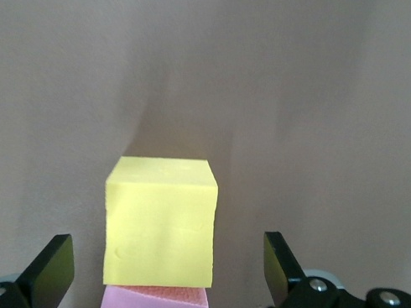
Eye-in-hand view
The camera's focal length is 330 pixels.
* **finger-to-yellow block at column 160, row 222 gap (cm):** 1.5
